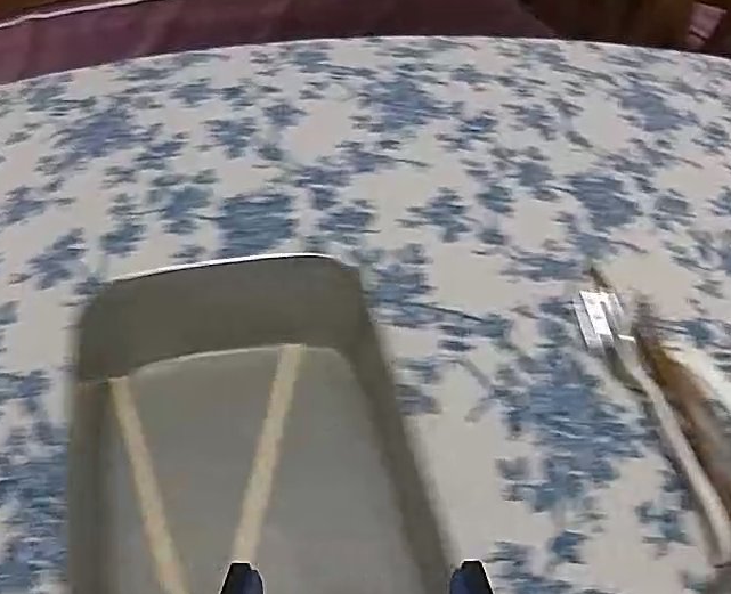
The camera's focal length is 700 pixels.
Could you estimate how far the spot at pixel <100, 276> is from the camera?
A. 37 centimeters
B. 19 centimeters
A
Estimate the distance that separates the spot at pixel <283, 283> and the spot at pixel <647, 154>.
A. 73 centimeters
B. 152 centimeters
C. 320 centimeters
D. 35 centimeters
D
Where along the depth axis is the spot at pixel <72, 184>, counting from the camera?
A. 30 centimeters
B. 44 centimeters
B
